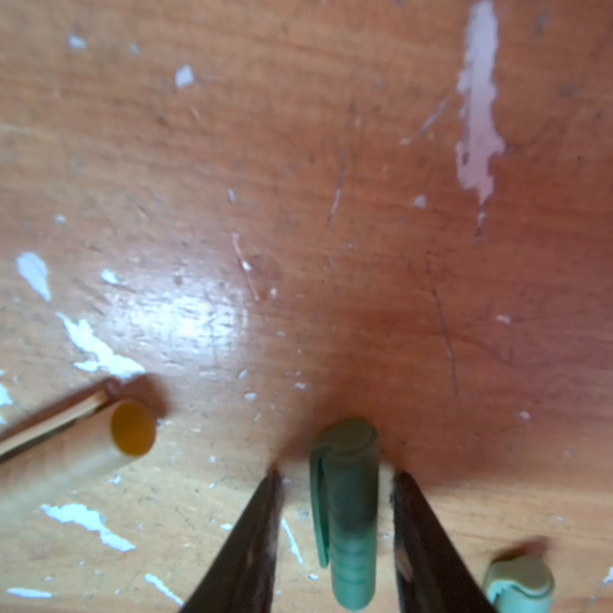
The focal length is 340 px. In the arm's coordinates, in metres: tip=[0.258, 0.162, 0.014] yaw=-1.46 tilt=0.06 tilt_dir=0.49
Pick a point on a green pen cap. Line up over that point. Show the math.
Green pen cap: pixel (349, 530)
Spot straight below the gripper: (333, 493)
Gap right in the image: about 0.004 m
Gap up in the image: about -0.001 m
Image right, in the arm's axes = (cos(yaw), sin(yaw)) = (cos(-1.46), sin(-1.46)) = (0.111, -0.994)
Image up, in the arm's axes = (-sin(yaw), cos(yaw)) = (0.994, 0.111)
Move = gap right * image right + gap up * image up = 0.004 * (0.111, -0.994) + (-0.001) * (0.994, 0.111) = (-0.001, -0.004) m
Goal = tip + move = (0.258, 0.162) + (-0.001, -0.004) = (0.257, 0.158) m
Length of the move = sqrt((-0.001)^2 + (-0.004)^2) = 0.004 m
Lined up before the move (within 0.02 m)? 0.004 < 0.02, so yes
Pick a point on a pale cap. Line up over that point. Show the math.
Pale cap: pixel (521, 584)
Spot straight below the gripper: (333, 493)
Gap right in the image: about 0.054 m
Gap up in the image: about -0.028 m
Image right, in the arm's axes = (cos(yaw), sin(yaw)) = (cos(-1.46), sin(-1.46)) = (0.111, -0.994)
Image up, in the arm's axes = (-sin(yaw), cos(yaw)) = (0.994, 0.111)
Move = gap right * image right + gap up * image up = 0.054 * (0.111, -0.994) + (-0.028) * (0.994, 0.111) = (-0.022, -0.057) m
Goal = tip + move = (0.258, 0.162) + (-0.022, -0.057) = (0.236, 0.105) m
Length of the move = sqrt((-0.022)^2 + (-0.057)^2) = 0.061 m
Lined up before the move (within 0.02 m)? 0.061 >= 0.02, so no
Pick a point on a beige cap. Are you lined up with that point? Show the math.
Beige cap: pixel (60, 466)
Spot straight below the gripper: (333, 493)
Gap right in the image: about -0.061 m
Gap up in the image: about 0.020 m
Image right, in the arm's axes = (cos(yaw), sin(yaw)) = (cos(-1.46), sin(-1.46)) = (0.111, -0.994)
Image up, in the arm's axes = (-sin(yaw), cos(yaw)) = (0.994, 0.111)
Move = gap right * image right + gap up * image up = -0.061 * (0.111, -0.994) + 0.020 * (0.994, 0.111) = (0.013, 0.063) m
Goal = tip + move = (0.258, 0.162) + (0.013, 0.063) = (0.271, 0.225) m
Length of the move = sqrt(0.013^2 + 0.063^2) = 0.064 m
Lined up (within 0.02 m)? 0.064 >= 0.02, so no
